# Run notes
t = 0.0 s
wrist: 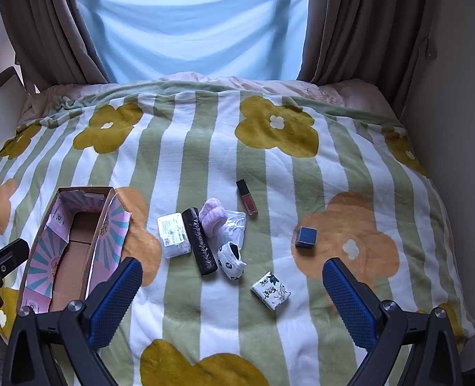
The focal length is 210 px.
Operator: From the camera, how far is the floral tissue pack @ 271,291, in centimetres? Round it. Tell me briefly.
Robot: The depth is 36 centimetres.
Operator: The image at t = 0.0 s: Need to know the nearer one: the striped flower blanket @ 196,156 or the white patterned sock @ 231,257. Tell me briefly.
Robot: The white patterned sock is the nearer one.
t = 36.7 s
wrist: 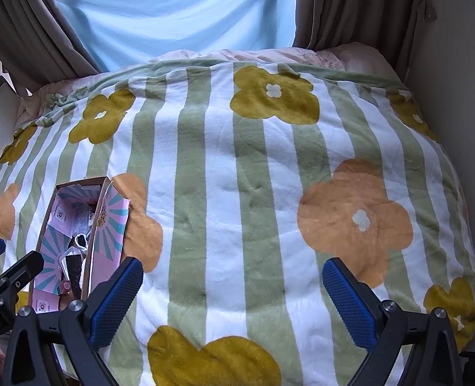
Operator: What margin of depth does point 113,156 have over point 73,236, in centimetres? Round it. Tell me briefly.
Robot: Point 113,156 sits 10 centimetres further back.
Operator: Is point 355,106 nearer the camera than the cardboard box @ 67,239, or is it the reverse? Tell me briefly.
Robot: Going with the cardboard box @ 67,239.
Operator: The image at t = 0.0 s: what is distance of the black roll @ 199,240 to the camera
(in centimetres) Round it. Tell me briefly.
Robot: 42 centimetres.
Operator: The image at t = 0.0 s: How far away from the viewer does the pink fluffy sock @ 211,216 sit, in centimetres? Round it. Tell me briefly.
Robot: Somewhere near 41 centimetres.
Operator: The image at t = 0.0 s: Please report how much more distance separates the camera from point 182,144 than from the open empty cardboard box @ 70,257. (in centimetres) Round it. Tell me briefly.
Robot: Just about 17 centimetres.
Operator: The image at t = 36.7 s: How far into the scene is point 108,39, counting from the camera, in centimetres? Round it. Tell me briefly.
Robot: 73 centimetres from the camera.
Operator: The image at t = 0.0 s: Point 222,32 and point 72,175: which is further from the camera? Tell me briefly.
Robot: Point 222,32 is further.
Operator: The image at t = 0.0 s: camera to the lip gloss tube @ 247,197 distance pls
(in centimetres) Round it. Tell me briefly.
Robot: 48 centimetres, roughly.
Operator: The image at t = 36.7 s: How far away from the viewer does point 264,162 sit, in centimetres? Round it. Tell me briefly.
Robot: Maybe 47 centimetres.
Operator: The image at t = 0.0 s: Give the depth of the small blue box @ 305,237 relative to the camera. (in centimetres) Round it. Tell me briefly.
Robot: The small blue box @ 305,237 sits about 43 centimetres away.
